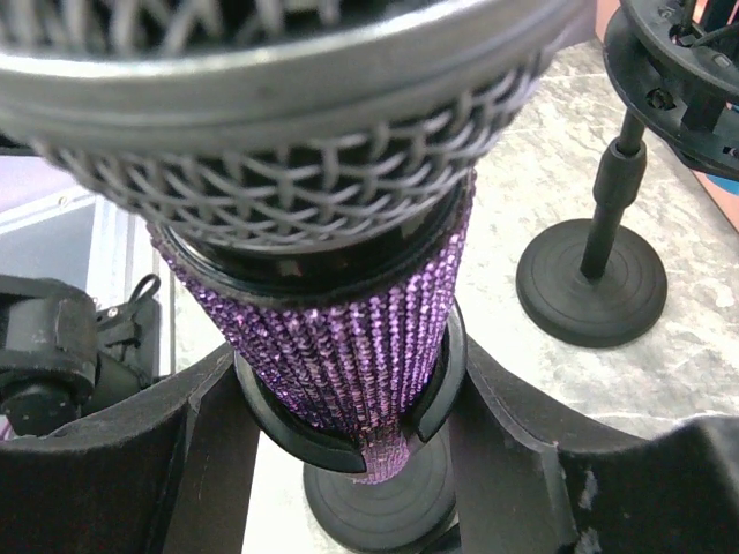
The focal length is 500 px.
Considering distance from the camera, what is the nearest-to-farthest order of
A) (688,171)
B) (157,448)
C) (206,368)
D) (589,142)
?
(157,448) → (206,368) → (688,171) → (589,142)

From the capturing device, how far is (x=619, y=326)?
35.8cm

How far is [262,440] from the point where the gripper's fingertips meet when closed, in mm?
271

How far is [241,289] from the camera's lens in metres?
0.064

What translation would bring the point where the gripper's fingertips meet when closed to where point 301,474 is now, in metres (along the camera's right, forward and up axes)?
(-0.045, 0.215, -0.126)

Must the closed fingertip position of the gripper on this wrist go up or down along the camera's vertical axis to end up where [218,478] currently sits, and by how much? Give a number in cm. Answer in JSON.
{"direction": "down", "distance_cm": 2.1}

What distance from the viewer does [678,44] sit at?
0.134 metres

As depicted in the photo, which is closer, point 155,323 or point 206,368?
point 206,368

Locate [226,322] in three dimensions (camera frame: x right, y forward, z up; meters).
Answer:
(-0.021, 0.074, -0.007)

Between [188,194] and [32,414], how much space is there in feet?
1.133

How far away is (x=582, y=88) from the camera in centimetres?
50.4

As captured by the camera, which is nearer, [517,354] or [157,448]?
[157,448]

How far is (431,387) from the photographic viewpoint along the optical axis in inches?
4.46

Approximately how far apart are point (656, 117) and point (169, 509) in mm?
161

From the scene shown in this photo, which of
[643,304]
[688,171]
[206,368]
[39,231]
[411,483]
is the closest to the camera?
[206,368]

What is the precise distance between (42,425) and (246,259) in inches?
13.57

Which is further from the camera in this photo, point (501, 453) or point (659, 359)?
point (659, 359)

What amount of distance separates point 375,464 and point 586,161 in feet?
1.359

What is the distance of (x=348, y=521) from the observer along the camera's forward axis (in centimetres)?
32.9

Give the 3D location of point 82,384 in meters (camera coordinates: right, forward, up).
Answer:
(-0.184, 0.321, -0.069)

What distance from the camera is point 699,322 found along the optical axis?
360 millimetres

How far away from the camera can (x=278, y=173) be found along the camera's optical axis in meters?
0.043

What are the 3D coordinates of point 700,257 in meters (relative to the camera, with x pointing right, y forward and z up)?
(0.259, 0.385, 0.015)

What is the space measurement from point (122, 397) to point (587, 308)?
355 mm

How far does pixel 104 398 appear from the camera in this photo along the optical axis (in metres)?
0.363

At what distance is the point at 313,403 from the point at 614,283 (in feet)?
1.108

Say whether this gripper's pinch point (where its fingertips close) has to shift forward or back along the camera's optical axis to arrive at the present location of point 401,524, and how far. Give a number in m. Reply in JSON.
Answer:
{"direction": "forward", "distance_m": 0.170}
